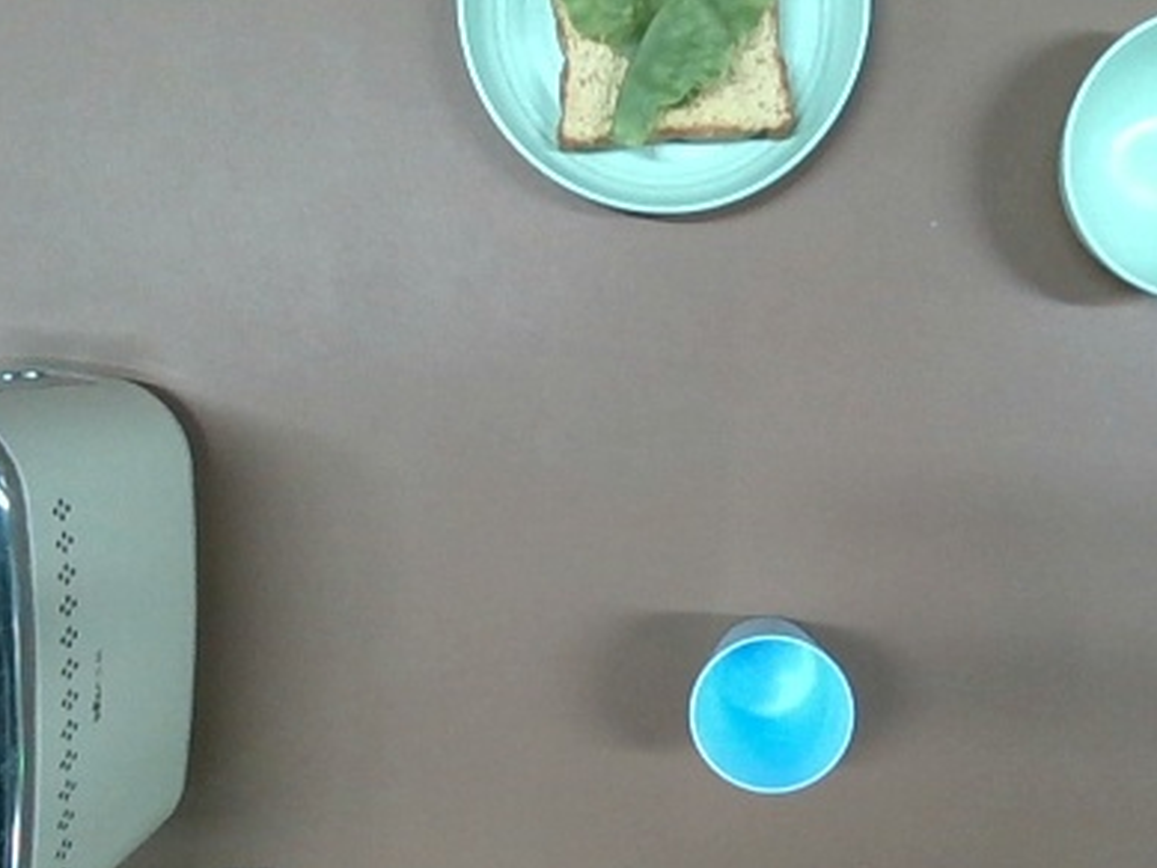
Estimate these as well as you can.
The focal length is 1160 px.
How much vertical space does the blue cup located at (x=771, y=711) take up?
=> about 7.0cm
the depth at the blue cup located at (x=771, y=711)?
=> about 60.3cm
